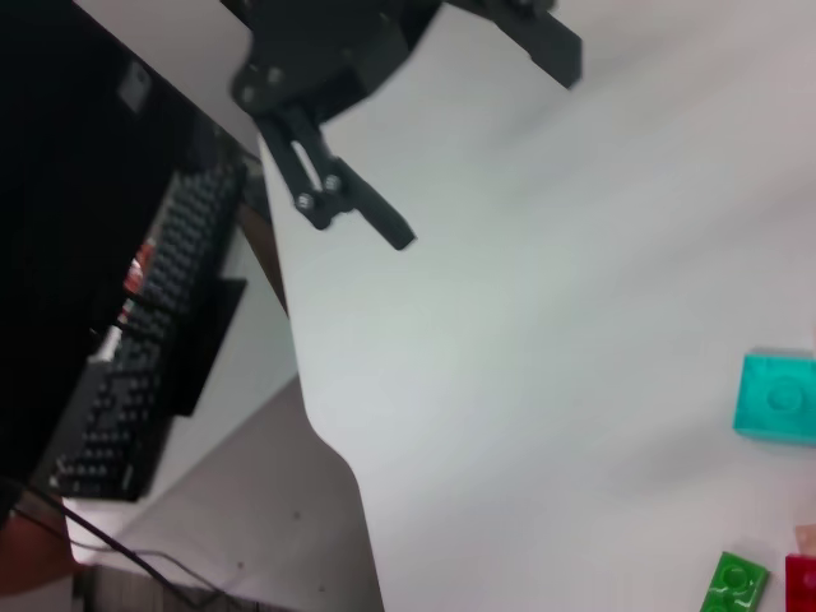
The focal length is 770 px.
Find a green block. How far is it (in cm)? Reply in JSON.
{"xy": [738, 585], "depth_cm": 27.9}
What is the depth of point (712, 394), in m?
0.320
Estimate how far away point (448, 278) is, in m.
0.433
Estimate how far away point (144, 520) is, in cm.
81.1
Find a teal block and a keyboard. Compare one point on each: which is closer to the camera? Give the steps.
Teal block: at (778, 399), depth: about 29.7 cm
Keyboard: at (147, 346), depth: about 86.7 cm
Compare the depths: 29.7 < 86.7
Closer to the camera: teal block
